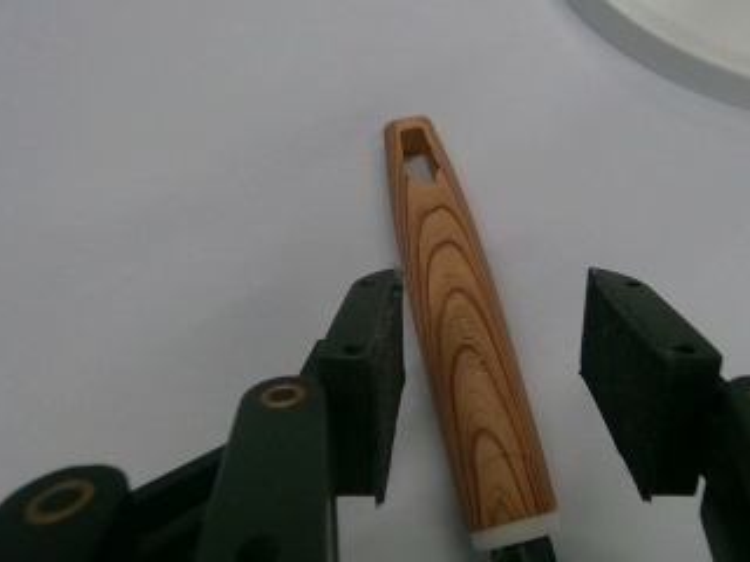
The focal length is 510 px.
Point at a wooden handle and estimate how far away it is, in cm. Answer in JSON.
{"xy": [460, 340], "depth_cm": 12.0}
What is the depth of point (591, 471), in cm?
12.8
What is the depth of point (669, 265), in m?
0.150
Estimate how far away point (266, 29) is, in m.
0.182
